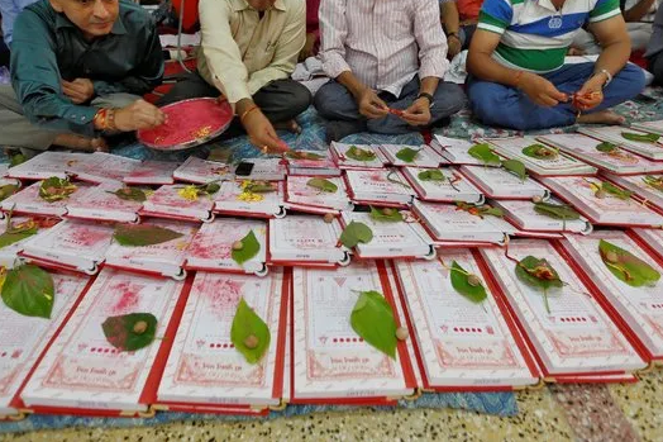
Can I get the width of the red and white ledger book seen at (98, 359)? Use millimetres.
203 millimetres
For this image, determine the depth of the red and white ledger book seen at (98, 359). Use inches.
33.1 inches
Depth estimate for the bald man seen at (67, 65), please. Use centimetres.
153.6 centimetres
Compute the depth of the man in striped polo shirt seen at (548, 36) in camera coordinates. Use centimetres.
171.4 centimetres
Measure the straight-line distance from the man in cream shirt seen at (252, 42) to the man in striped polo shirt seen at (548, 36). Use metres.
1.069 metres
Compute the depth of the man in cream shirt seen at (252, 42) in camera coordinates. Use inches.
65.6 inches
